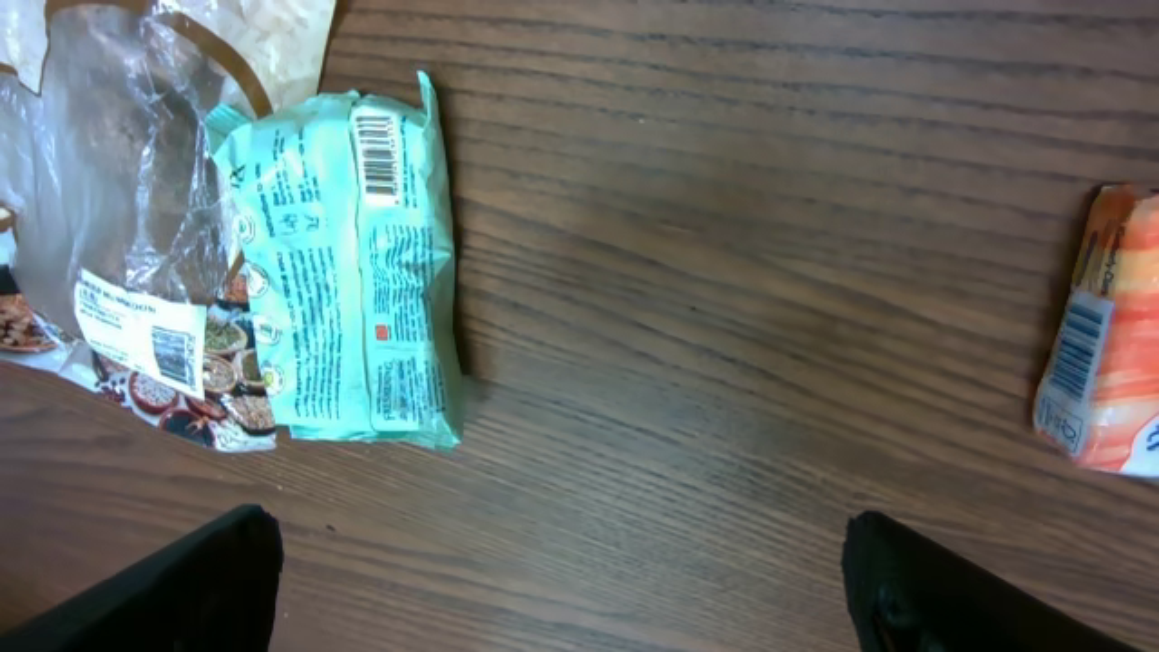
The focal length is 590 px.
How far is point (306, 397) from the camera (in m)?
0.205
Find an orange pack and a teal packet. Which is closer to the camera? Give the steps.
Orange pack: at (1096, 404), depth ≈ 15.3 cm
Teal packet: at (332, 169), depth ≈ 18.3 cm
Compare the depths: 15.3 < 18.3
Closer to the camera: orange pack
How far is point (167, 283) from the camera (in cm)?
20.1
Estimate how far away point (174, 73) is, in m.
0.178
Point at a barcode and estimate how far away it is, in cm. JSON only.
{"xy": [171, 341], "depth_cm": 20.8}
